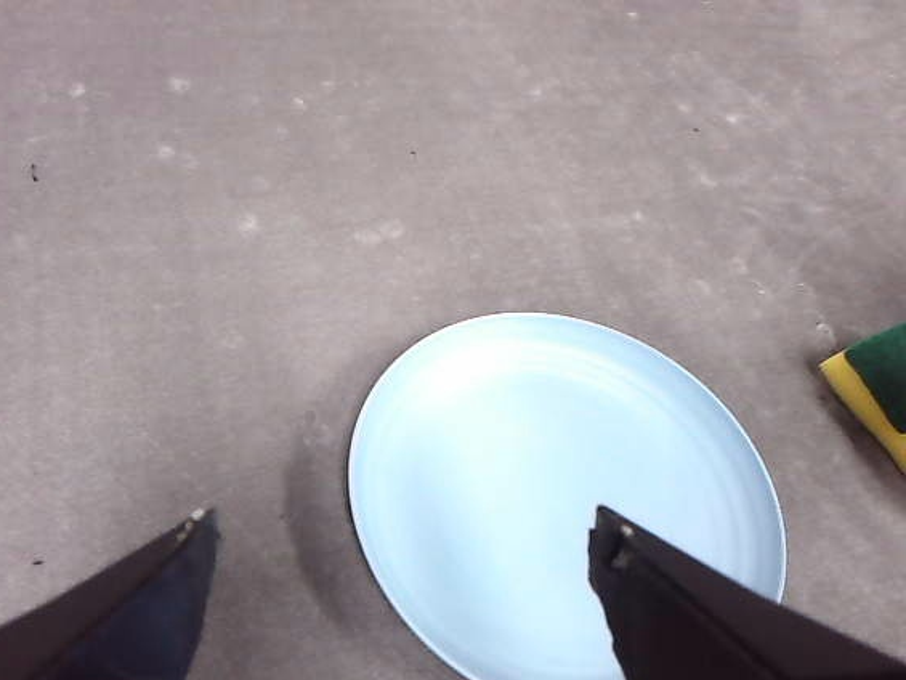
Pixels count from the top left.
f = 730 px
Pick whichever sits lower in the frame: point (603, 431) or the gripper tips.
In the frame, the gripper tips appear lower than point (603, 431).

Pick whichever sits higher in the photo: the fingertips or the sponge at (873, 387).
The sponge at (873, 387) is higher in the photo.

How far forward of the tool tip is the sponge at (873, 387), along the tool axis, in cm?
The forward offset of the sponge at (873, 387) from the gripper's fingertips along the approach axis is 26.1 cm.

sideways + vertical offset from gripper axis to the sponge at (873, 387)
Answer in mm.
The sideways and vertical offset from the gripper's axis to the sponge at (873, 387) is 256 mm to the right and 69 mm down.

